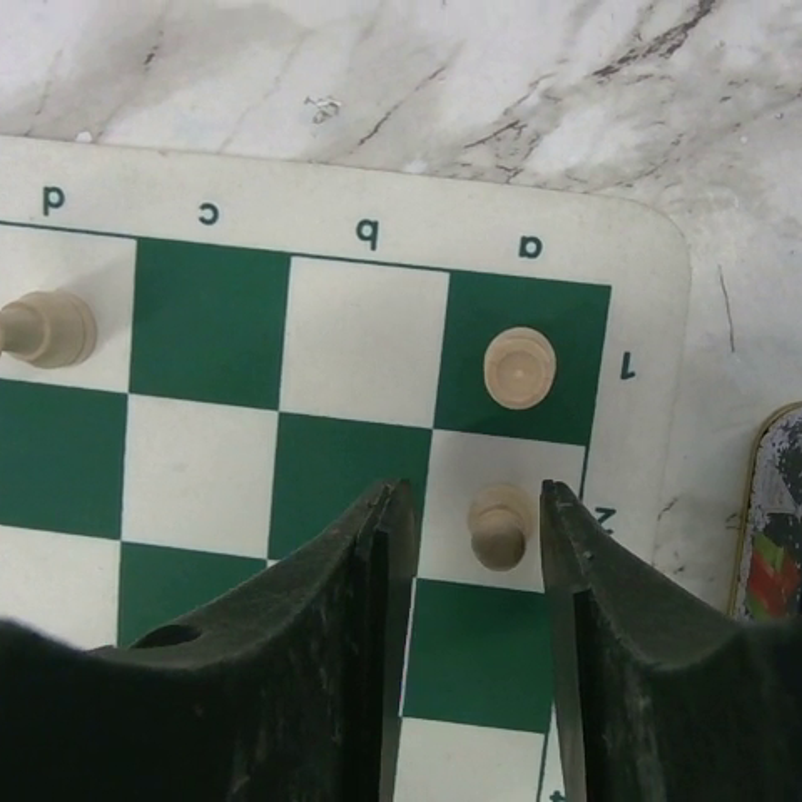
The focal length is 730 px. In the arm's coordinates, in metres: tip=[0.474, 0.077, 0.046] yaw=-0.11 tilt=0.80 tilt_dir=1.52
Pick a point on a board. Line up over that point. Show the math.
Board: at (60, 500)
Going straight down, the gripper lands at: (485, 477)
Gap right in the image ≈ -0.105 m
Gap up in the image ≈ -0.006 m
Image right, in the arm's axes = (cos(yaw), sin(yaw)) = (cos(-0.11), sin(-0.11)) = (0.994, -0.110)
Image up, in the arm's axes = (-sin(yaw), cos(yaw)) = (0.110, 0.994)
Move = gap right * image right + gap up * image up = -0.105 * (0.994, -0.110) + (-0.006) * (0.110, 0.994) = (-0.105, 0.006) m
Goal = tip + move = (0.474, 0.077) + (-0.105, 0.006) = (0.369, 0.083) m
Length of the move = sqrt((-0.105)^2 + 0.006^2) = 0.105 m
Lined up before moving (within 0.02 m)? 0.105 >= 0.02, so no
